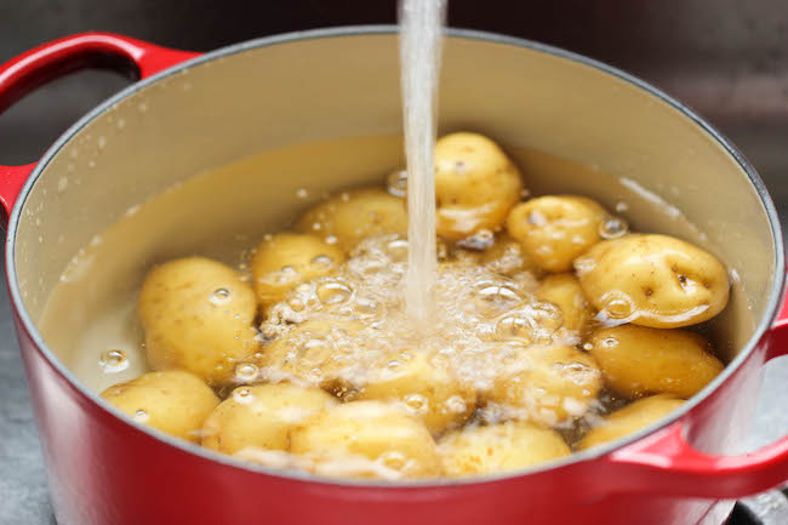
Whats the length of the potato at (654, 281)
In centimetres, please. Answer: 6
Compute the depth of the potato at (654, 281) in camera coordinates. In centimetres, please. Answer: 57
